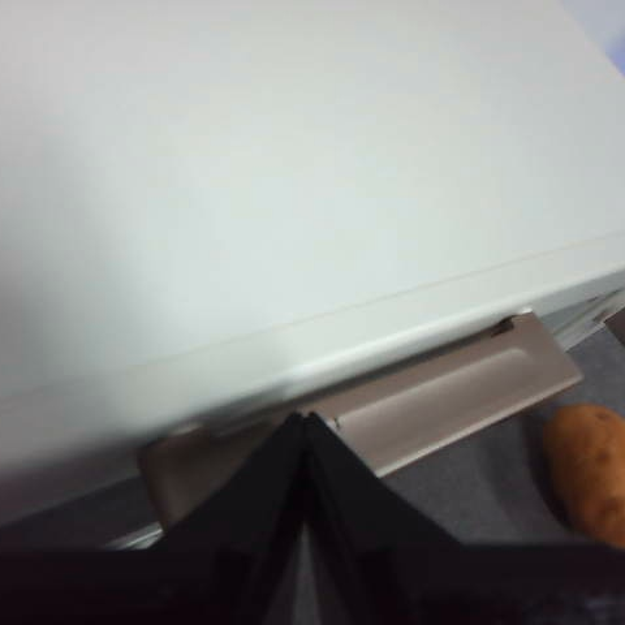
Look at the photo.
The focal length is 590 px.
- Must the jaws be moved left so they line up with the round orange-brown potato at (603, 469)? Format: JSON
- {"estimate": false}
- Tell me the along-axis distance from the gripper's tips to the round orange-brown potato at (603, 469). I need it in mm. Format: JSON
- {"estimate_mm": 200}
